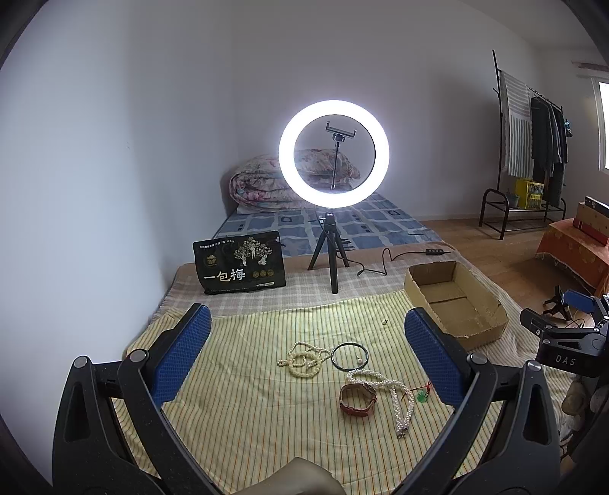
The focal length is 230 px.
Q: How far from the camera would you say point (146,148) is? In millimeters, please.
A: 515mm
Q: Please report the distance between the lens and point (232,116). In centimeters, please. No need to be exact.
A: 150cm
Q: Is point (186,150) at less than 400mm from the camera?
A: no
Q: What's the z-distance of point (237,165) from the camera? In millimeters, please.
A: 1632mm
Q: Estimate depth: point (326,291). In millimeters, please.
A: 597mm
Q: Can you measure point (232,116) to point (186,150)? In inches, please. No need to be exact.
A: 35in
